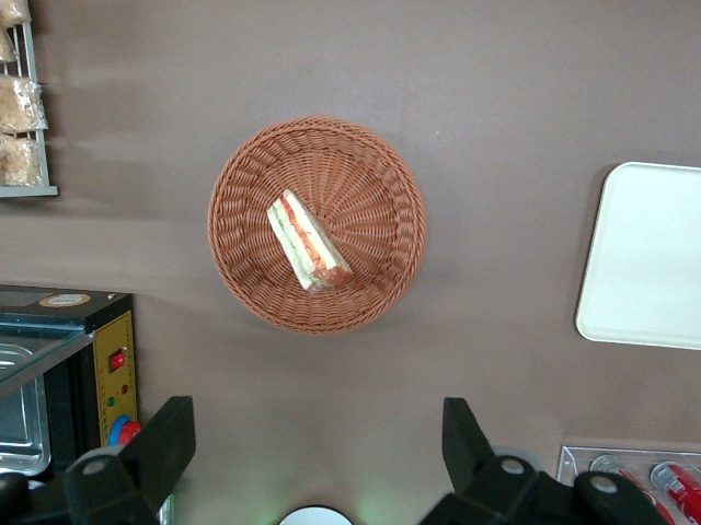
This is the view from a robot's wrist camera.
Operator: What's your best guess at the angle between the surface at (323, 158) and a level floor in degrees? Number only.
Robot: 1
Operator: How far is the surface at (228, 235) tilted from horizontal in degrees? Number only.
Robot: 57
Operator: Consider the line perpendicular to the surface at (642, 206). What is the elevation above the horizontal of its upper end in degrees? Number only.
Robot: 89
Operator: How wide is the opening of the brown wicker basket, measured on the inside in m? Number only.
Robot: 0.27
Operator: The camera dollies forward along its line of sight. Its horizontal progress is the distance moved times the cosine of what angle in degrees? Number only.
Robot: 78
